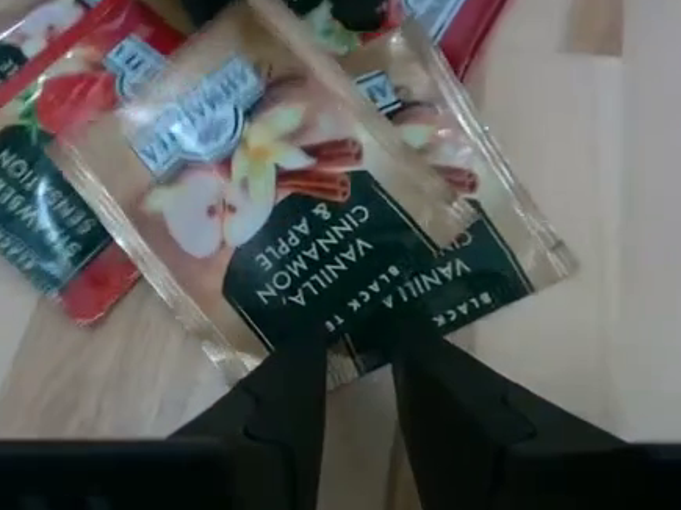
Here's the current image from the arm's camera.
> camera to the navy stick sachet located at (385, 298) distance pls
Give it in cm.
I don't see any navy stick sachet in this image.
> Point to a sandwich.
No sandwich in view, so I can't say.
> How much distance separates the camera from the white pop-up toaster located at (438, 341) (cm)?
There isn't a white pop-up toaster in this view.
